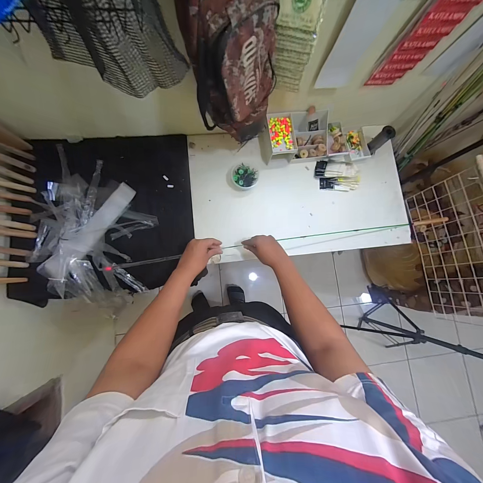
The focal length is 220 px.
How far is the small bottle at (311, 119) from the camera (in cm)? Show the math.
Edges: (311, 105), (313, 131)
Physical size ≈ 9.4 cm
Size in pixels = √((313 - 311)² + (131 - 105)²) = 26 px
Depth = focal length × physical size / size in pixels = 220 × 9.4 / 26 = 79.5 cm
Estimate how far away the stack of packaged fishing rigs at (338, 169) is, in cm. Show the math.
Edges: (314, 170), (357, 168)
Physical size ≈ 16.5 cm
Size in pixels = √((357 - 314)² + (170 - 168)²) = 43 px
Depth = focal length × physical size / size in pixels = 220 × 16.5 / 43 = 84.4 cm
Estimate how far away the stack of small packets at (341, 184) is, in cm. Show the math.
Edges: (319, 185), (359, 183)
Physical size ≈ 15.5 cm
Size in pixels = √((359 - 319)² + (185 - 183)²) = 40 px
Depth = focal length × physical size / size in pixels = 220 × 15.5 / 40 = 85.2 cm
